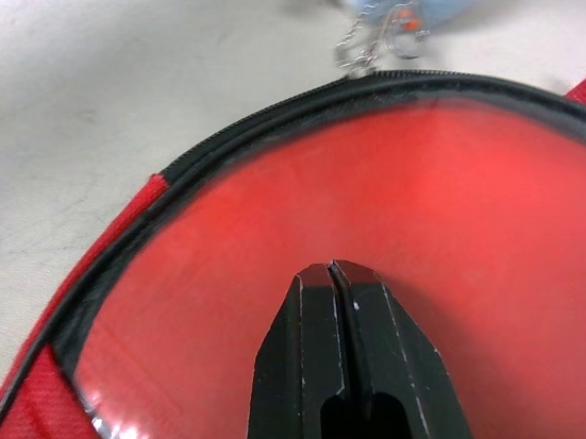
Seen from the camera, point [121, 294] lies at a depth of 10 cm.
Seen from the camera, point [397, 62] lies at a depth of 14 cm.
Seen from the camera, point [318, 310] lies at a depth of 7 cm.
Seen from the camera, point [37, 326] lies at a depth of 10 cm.
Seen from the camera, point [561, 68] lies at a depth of 14 cm.
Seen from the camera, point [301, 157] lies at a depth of 12 cm.
